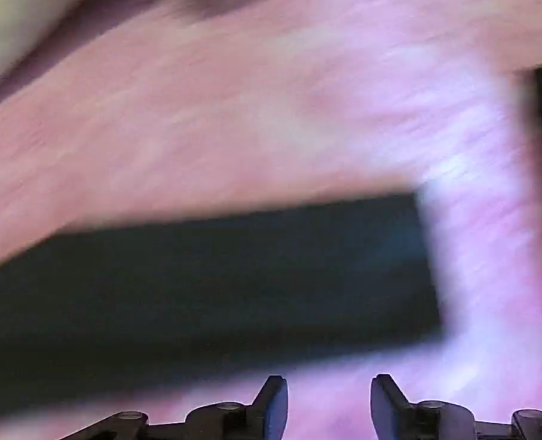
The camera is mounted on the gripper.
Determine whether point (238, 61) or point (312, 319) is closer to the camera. Point (312, 319).
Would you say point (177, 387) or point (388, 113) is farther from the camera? Point (388, 113).
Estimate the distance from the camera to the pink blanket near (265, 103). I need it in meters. 0.307 metres.
